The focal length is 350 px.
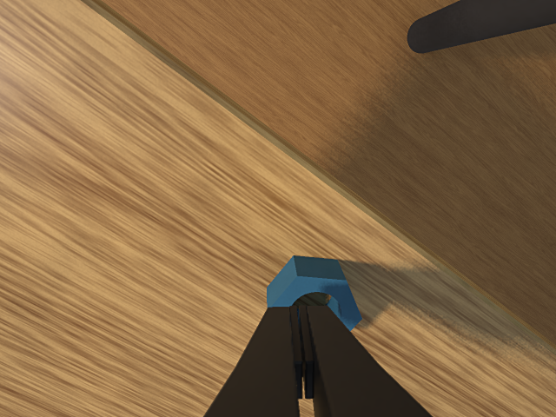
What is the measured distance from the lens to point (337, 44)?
0.957 meters

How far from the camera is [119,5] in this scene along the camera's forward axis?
0.906 metres

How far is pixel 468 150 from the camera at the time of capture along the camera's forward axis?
1068 millimetres

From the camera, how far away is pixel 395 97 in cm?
100.8

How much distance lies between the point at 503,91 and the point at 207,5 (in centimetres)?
87.1

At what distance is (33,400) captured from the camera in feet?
0.532

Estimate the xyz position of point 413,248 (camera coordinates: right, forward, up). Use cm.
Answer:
(5.7, 14.5, -1.7)

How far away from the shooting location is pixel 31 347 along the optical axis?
153 millimetres

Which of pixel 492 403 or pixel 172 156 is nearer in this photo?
pixel 172 156

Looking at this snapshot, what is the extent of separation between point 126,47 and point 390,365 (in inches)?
6.74

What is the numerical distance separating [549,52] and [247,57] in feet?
2.803

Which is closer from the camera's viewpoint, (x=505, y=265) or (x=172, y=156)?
(x=172, y=156)

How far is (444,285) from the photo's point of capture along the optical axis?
0.495 ft

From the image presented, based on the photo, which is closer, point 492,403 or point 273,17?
point 492,403

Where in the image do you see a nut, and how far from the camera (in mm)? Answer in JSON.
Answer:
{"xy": [311, 280], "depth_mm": 128}

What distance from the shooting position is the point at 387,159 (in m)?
1.066

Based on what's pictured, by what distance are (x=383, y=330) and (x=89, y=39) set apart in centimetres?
16.2

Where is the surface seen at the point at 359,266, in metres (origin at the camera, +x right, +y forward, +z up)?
(0.034, 0.146, -0.024)
